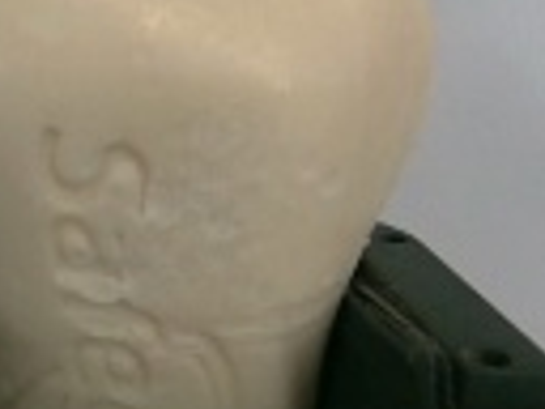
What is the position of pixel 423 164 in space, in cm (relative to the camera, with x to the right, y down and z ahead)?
(3.0, -0.8, 20.7)

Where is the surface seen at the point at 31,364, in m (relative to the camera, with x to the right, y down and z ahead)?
(-0.019, 0.013, 0.073)

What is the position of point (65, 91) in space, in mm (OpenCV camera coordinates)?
(-15, -8, 67)

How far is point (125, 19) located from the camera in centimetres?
6.7

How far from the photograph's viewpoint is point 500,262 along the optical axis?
0.684 feet

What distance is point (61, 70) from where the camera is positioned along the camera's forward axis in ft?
0.218

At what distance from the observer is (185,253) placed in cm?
7.1

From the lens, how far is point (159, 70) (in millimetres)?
67

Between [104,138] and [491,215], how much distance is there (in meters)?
0.153

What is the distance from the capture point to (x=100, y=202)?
6.9 centimetres

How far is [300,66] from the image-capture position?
7.1 centimetres

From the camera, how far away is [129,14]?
6.7 cm

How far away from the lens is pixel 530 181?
0.213 meters
